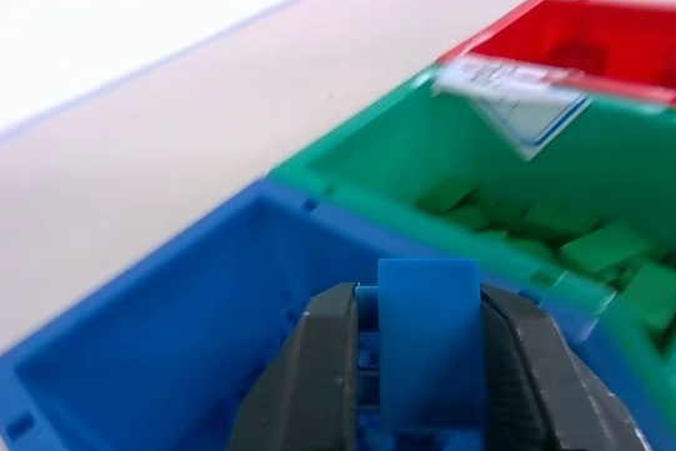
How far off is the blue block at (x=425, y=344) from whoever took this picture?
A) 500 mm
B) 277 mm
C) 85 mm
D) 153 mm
C) 85 mm
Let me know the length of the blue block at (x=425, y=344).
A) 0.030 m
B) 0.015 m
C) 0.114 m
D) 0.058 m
A) 0.030 m
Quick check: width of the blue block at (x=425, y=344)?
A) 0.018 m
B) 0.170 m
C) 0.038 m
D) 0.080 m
A) 0.018 m
